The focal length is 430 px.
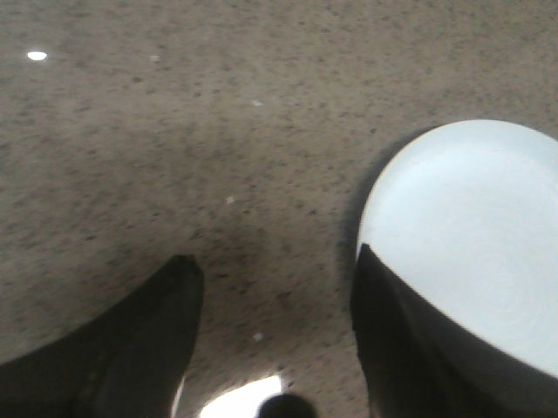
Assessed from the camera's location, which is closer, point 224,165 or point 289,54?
point 224,165

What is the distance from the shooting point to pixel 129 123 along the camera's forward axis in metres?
0.219

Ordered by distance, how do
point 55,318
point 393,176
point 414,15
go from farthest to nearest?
point 414,15, point 393,176, point 55,318

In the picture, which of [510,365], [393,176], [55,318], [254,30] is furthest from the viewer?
[254,30]

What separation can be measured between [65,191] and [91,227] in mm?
22

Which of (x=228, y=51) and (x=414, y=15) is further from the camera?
(x=414, y=15)

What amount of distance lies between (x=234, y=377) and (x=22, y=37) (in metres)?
0.198

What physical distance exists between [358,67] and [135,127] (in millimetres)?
134

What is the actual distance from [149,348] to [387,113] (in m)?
0.207

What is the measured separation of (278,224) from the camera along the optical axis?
223mm

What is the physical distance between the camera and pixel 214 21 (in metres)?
0.245

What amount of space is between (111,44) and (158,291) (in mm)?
176

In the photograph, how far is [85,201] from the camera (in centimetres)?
20.5

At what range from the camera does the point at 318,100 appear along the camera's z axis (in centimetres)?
24.7

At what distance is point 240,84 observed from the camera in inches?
9.40

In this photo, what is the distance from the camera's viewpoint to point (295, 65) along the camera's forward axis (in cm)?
24.9

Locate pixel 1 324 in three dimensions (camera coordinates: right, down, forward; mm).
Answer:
(-119, 58, 184)

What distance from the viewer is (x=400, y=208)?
0.234 m

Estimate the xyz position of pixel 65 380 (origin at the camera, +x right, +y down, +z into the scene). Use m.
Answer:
(-0.032, 0.028, 0.064)

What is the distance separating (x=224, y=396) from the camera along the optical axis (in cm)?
19.6

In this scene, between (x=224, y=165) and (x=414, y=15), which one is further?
(x=414, y=15)

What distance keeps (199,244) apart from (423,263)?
0.120m

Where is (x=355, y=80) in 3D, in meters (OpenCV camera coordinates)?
(0.045, -0.065, 0.256)
